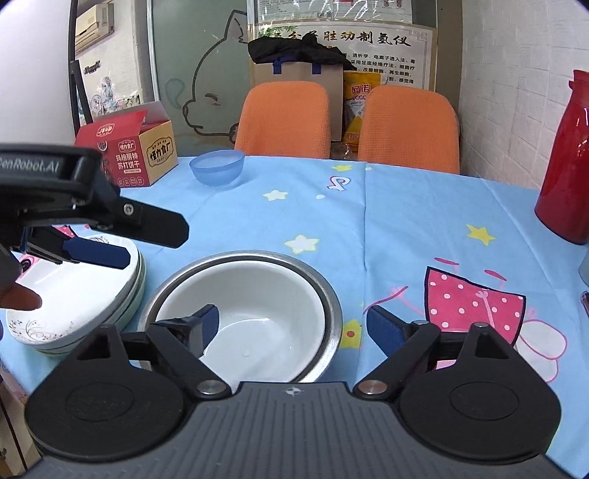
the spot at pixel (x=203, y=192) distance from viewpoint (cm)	44.2
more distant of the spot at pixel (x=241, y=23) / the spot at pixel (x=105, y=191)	spot at pixel (x=241, y=23)
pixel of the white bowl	(x=254, y=295)
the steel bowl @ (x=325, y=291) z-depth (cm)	19.3
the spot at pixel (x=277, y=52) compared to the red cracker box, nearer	red cracker box
